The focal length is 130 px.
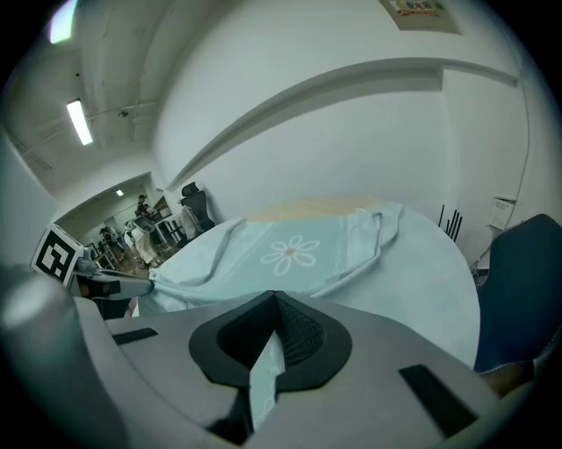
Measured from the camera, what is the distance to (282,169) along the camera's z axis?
113.4cm

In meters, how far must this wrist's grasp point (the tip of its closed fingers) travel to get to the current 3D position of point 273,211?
0.61

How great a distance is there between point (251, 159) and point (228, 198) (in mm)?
721

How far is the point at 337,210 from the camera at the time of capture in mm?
494

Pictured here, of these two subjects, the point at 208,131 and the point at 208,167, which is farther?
the point at 208,167

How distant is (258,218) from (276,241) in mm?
277

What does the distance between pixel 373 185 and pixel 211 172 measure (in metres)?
1.91

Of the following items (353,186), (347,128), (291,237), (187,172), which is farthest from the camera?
(187,172)

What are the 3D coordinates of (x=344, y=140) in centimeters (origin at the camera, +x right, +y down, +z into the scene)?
(45.5, -59.0, 76.8)

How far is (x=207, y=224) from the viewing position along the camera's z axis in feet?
6.04

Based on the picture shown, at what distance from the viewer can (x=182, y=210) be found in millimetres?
1613

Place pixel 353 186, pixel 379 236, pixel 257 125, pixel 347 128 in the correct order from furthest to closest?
pixel 257 125 > pixel 353 186 > pixel 347 128 > pixel 379 236

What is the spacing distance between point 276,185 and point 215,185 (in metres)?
1.04

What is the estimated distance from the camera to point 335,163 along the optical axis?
2.884 ft

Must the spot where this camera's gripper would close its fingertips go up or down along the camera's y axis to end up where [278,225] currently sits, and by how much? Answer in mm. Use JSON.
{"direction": "up", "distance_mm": 54}

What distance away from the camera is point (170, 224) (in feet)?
8.12

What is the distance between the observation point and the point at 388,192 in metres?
0.77

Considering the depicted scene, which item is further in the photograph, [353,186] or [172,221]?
[172,221]

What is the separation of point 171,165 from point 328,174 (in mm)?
2721

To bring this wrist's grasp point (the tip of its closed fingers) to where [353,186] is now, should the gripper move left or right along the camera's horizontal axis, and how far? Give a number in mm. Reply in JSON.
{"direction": "right", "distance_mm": 564}

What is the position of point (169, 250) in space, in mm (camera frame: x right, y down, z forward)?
(-2777, 621, 2810)

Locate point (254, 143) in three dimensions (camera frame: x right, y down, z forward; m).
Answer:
(-0.233, -0.793, 1.139)

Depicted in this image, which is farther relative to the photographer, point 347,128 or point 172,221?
point 172,221

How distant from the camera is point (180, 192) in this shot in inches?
98.22

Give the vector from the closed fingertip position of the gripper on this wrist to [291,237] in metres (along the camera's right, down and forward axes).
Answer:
(0.047, -0.017, 0.316)

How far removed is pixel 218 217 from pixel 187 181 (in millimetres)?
1003

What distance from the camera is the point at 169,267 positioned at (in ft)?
1.43
